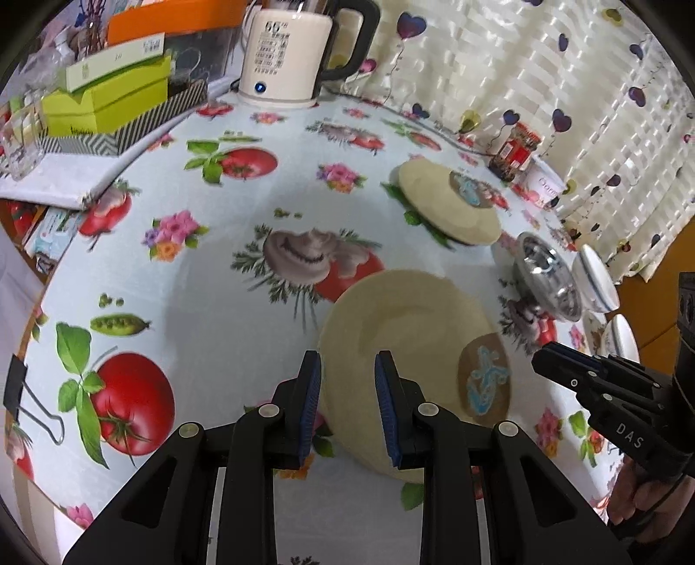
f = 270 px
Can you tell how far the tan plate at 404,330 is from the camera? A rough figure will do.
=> 18 centimetres
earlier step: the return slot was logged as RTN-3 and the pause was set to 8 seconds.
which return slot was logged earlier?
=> it was RTN-3
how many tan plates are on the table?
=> there are two tan plates.
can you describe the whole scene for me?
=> a black gripper is reaching over a table covered with a cloth printed with tomatoes, flowers and other vegetables. there are tan plates on the table, with a shiny metal bowl and white bowls on the right, and a cream appliance with a black handle at the back. a patterned curtain hangs behind on the right, and boxes are stacked on the left.
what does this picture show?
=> it shows a black gripper held over a table with plates, bowls and a cream appliance on a vegetable-print tablecloth.
